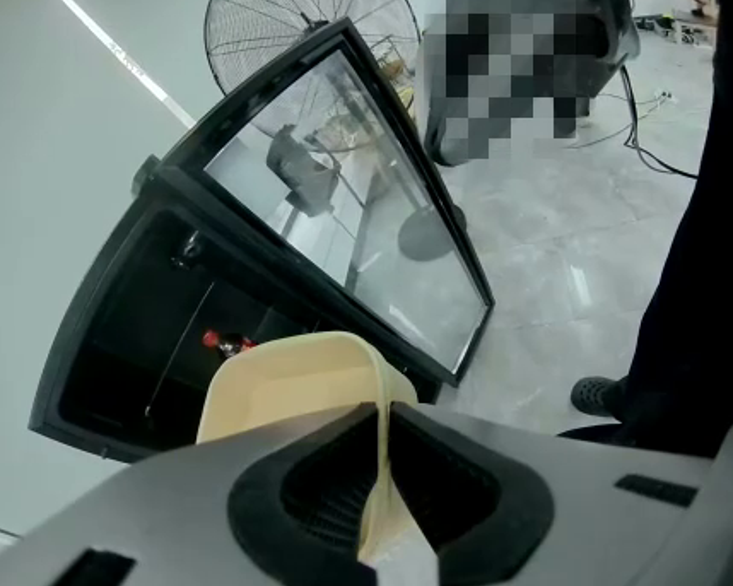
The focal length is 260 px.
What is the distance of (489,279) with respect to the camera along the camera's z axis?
1111mm

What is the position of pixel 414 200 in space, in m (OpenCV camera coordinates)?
(0.113, -0.219, 0.582)

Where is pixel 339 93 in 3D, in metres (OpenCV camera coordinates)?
(-0.051, -0.346, 0.374)

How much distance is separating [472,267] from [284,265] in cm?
65.6

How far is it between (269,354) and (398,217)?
471 mm

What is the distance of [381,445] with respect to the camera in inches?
4.17

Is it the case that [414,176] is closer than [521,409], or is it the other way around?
[414,176]

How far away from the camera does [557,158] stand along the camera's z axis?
1.16 metres

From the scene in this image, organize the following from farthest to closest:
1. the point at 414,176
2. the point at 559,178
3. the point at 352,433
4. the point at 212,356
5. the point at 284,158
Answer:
1. the point at 559,178
2. the point at 414,176
3. the point at 212,356
4. the point at 284,158
5. the point at 352,433

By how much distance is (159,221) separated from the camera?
29.7 centimetres

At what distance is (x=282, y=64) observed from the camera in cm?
27.5

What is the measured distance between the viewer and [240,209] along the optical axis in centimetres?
31.2

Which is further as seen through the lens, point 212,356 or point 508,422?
point 508,422

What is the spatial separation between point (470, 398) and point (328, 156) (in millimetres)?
965

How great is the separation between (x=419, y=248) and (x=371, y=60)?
43.3 centimetres

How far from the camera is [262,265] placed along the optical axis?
0.38 m

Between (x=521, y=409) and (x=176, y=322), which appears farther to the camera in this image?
(x=521, y=409)

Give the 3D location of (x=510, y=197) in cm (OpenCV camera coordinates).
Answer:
(78.1, -51.6, 123.0)

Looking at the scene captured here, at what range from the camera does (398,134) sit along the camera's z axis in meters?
0.47

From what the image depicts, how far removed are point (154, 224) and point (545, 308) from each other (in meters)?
1.21

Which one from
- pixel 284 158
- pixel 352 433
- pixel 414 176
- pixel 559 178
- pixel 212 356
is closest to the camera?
pixel 352 433

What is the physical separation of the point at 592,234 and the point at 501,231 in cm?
43.4

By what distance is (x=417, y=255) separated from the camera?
25.49 inches
